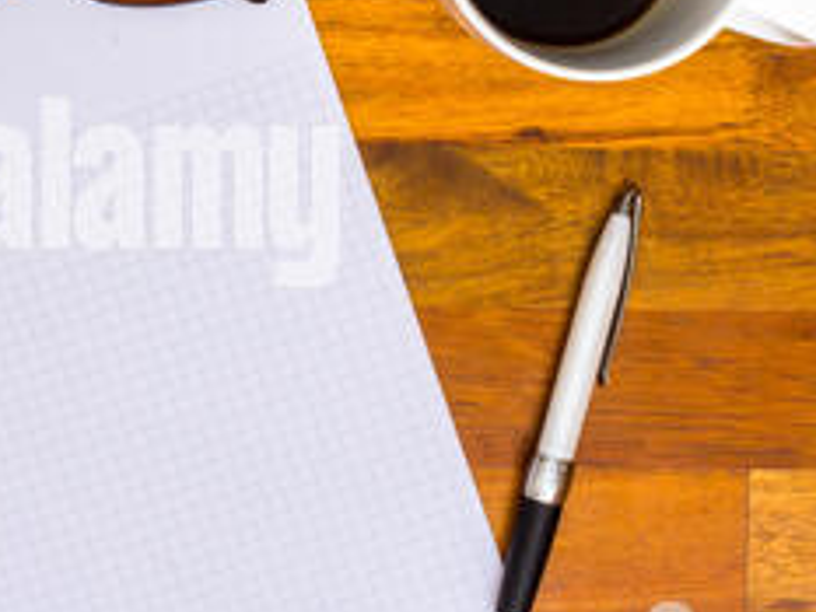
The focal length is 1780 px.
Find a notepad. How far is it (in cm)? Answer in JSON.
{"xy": [64, 379], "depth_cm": 51.8}
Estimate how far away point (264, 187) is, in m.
0.514
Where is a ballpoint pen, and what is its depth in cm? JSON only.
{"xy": [569, 414], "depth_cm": 50.7}
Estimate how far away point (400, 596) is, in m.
0.521
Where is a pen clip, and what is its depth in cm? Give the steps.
Position in the image: (625, 274)
Edge pixels: (604, 382), (635, 187)
Apparent size = √((635 - 604)² + (382 - 187)²) = 197 px
Physical size ≈ 5.7 cm
Depth = focal length · physical size / apparent size = 1780 · 5.7 / 197 = 51.5 cm
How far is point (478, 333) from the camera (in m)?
0.517
